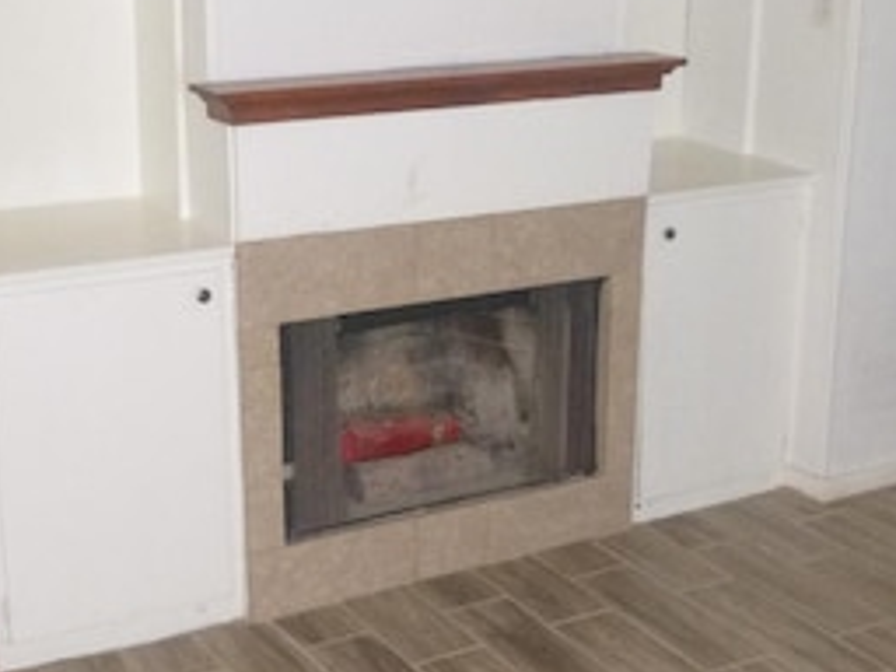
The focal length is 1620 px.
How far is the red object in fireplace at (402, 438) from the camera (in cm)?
409.8
